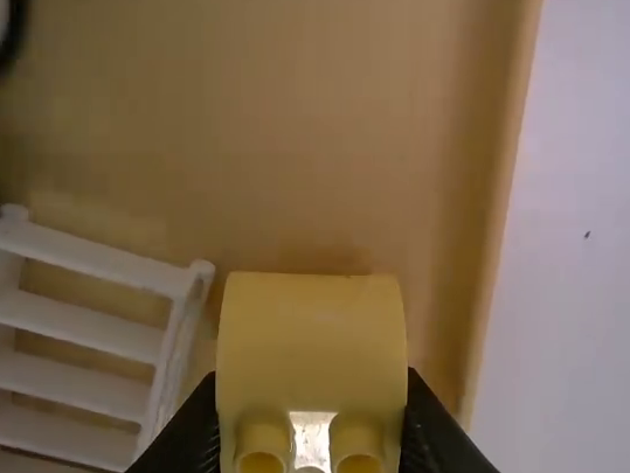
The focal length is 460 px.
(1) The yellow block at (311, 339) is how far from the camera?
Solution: Approximately 7.5 cm.
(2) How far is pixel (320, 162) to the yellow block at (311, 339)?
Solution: Approximately 3.4 cm.
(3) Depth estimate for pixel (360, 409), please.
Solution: Approximately 7.4 cm.
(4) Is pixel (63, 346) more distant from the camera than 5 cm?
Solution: Yes.
